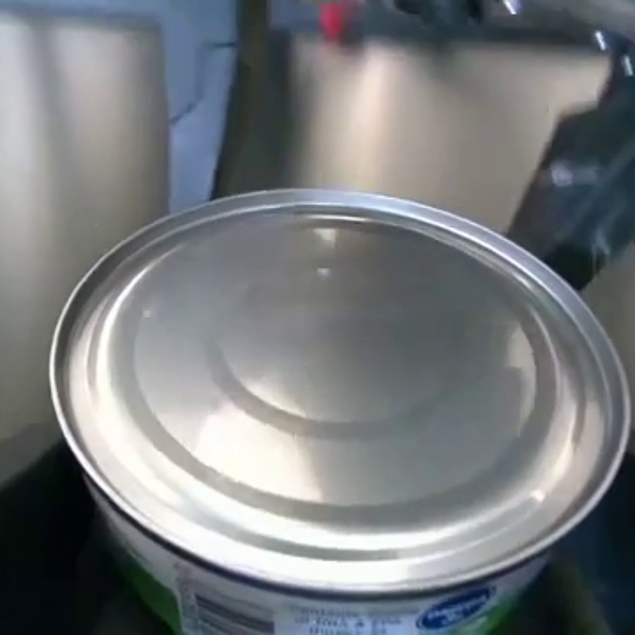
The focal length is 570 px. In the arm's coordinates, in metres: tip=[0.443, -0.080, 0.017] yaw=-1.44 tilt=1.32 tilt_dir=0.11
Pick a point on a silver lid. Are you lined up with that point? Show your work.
Silver lid: at (337, 388)
Going straight down, the gripper lands at: (324, 422)
Gap right in the picture: about -0.003 m
Gap up in the picture: about -0.018 m, ignoring height (the point only appears above the landing spot because of the viewpoint)
Picture right, in the arm's axes = (cos(yaw), sin(yaw)) = (cos(-1.44), sin(-1.44)) = (0.130, -0.991)
Picture up, in the arm's axes = (-sin(yaw), cos(yaw)) = (0.991, 0.130)
Move = gap right * picture right + gap up * picture up = -0.003 * (0.130, -0.991) + (-0.018) * (0.991, 0.130) = (-0.018, 0.001) m
Goal = tip + move = (0.443, -0.080) + (-0.018, 0.001) = (0.425, -0.079) m
Length of the move = sqrt((-0.018)^2 + 0.001^2) = 0.018 m
Lined up (within 0.02 m)? 0.018 < 0.02, so yes
